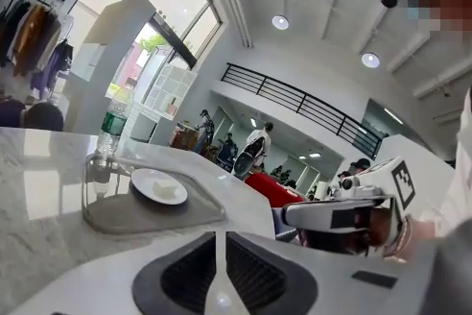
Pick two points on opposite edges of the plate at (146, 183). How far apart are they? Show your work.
Actual size: about 15.8 cm
Edge pixels: (131, 174), (186, 199)
Size in pixels = sqrt((186 - 131)^2 + (199 - 174)^2) = 60 px
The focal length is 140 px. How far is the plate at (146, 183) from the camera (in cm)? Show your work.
Distance = focal length * actual size / size in pixels = 140 * 15.8 / 60 = 36.9 cm
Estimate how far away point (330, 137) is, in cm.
384.7
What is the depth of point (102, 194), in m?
0.229
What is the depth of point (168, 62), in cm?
331.3
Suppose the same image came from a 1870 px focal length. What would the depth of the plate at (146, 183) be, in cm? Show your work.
Distance = focal length * actual size / size in pixels = 1870 * 15.8 / 60 = 492.4 cm
